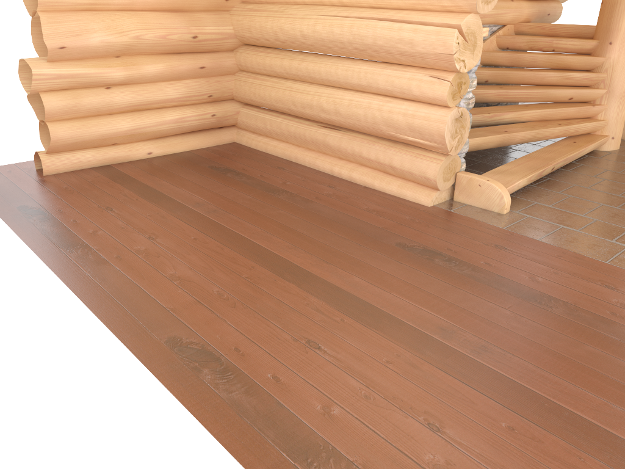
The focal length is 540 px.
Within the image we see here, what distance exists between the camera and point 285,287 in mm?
3512

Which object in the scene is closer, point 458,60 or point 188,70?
point 458,60

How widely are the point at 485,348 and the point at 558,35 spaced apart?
5585mm

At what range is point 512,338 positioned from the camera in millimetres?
3028

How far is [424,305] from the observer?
10.9 feet

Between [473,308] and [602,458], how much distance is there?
119 cm

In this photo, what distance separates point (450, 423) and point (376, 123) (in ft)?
10.9

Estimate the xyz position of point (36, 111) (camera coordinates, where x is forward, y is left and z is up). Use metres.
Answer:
(5.59, 2.85, 1.27)

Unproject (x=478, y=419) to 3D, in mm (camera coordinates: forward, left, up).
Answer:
(2439, -750, -832)

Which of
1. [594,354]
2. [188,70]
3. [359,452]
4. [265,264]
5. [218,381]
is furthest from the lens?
[188,70]

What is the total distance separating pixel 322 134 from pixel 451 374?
3612 mm

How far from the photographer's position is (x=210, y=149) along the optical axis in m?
6.60

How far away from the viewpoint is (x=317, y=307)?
10.8ft

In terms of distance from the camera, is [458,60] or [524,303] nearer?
[524,303]

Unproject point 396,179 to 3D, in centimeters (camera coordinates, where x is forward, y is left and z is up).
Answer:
(521, -81, 53)

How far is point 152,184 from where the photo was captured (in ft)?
17.5

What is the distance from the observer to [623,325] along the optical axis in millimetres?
3167

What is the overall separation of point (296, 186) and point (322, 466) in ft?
11.4

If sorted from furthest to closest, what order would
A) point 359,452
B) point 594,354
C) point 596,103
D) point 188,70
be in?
point 596,103 > point 188,70 > point 594,354 > point 359,452

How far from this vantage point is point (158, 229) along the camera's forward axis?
170 inches

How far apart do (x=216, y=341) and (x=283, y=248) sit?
4.04 ft

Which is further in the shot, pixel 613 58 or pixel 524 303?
pixel 613 58

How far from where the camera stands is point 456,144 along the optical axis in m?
4.70
